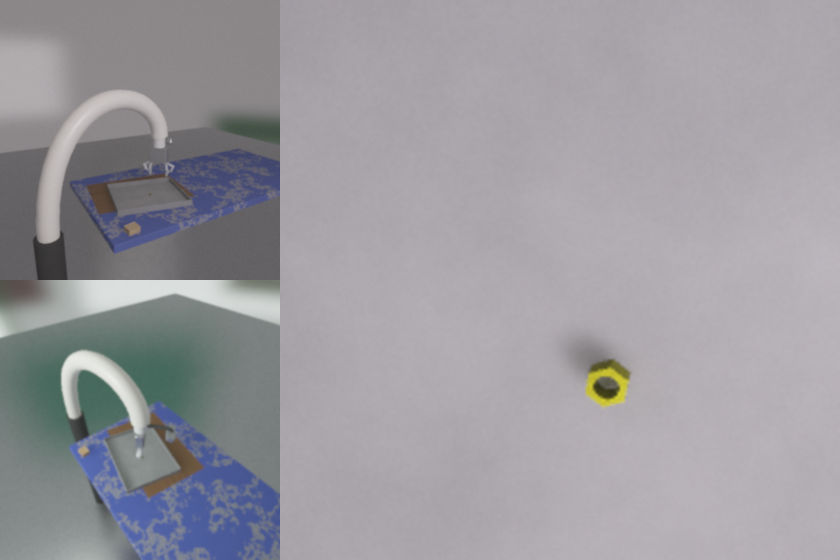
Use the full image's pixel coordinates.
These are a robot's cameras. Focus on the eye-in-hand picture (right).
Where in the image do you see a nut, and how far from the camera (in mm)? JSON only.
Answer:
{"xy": [599, 390], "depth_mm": 228}

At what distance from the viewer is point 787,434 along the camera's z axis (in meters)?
0.226

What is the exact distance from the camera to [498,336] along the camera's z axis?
23.0cm

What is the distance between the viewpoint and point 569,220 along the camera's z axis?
0.216m

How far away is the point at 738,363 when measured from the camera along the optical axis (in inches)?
8.70

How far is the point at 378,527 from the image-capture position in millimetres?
259

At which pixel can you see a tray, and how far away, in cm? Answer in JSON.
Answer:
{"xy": [684, 174], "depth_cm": 20.6}

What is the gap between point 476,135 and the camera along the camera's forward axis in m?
0.212

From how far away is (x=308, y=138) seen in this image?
0.220m
